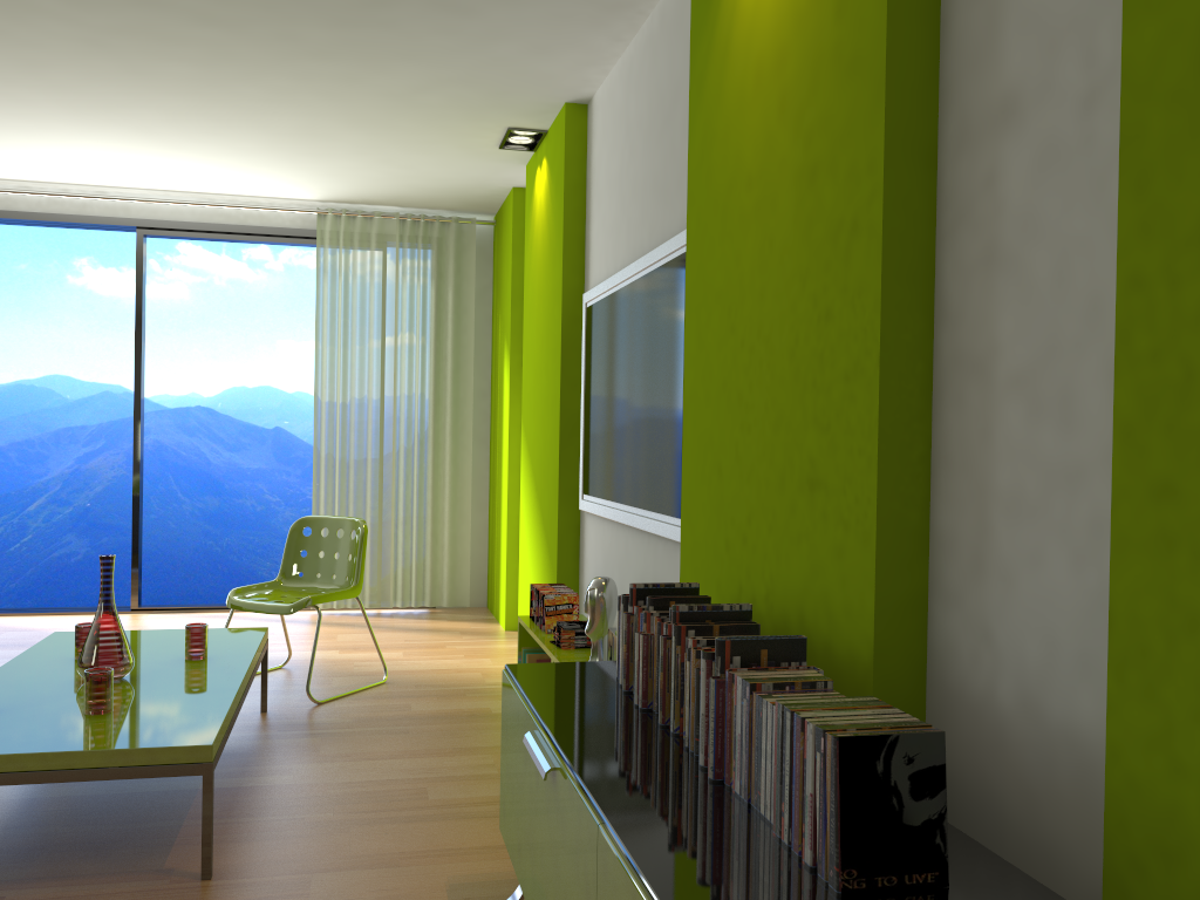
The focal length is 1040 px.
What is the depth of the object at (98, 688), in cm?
294.3
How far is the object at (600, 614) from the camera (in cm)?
357.0
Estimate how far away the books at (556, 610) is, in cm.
427.3
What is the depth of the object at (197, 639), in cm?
367.0
